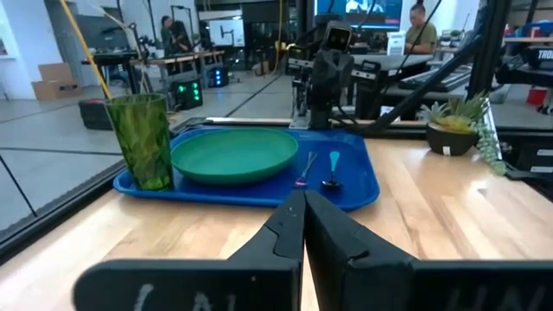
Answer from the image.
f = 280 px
A ruler laid along the cup would read about 15.7 centimetres.
Looking through the camera, the cup is about 41.4 centimetres away.
